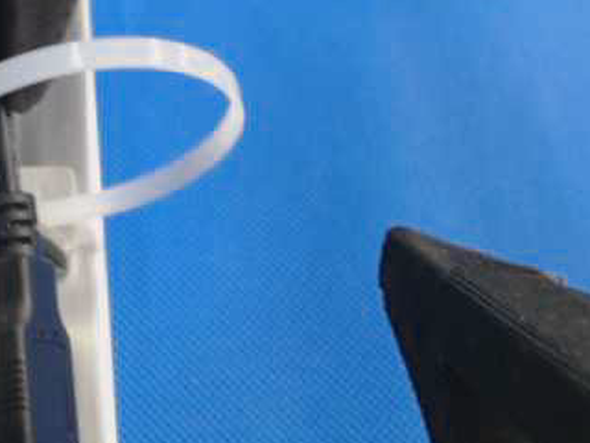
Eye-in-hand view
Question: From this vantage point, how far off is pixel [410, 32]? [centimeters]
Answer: approx. 26.2 centimeters

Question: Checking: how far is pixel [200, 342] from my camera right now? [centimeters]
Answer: approx. 21.3 centimeters

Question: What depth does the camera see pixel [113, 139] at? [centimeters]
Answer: approx. 23.2 centimeters

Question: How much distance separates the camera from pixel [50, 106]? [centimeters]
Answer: approx. 19.3 centimeters

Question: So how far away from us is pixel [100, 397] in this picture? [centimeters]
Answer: approx. 17.3 centimeters

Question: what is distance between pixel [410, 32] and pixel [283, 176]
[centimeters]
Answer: approx. 5.0 centimeters

